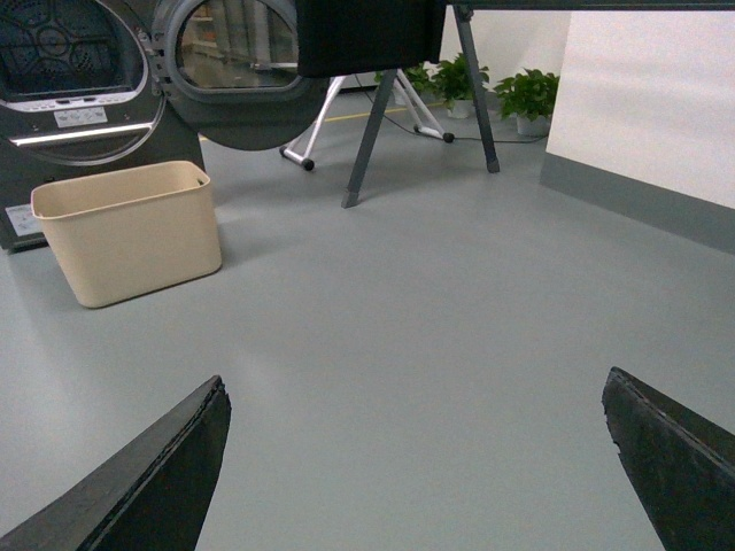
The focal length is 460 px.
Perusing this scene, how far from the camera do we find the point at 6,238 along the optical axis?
1.242 m

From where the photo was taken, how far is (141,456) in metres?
0.074

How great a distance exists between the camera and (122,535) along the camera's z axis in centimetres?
6.4

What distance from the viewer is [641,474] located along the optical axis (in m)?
0.087

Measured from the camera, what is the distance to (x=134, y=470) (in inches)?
2.78

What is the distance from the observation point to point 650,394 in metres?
0.088

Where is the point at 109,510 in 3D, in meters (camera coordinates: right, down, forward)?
(-0.036, 0.032, 0.064)

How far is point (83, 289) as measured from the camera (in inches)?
40.41

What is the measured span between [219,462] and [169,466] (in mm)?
22

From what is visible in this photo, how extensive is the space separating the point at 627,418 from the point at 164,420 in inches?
3.54

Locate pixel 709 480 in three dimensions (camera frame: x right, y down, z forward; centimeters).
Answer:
(5.4, 3.2, 7.2)

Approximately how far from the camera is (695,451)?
0.074m

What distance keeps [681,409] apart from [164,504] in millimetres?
92

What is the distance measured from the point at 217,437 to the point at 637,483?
8.4 centimetres

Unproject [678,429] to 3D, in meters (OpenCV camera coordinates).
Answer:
(0.053, 0.026, 0.078)

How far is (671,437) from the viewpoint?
3.11 inches
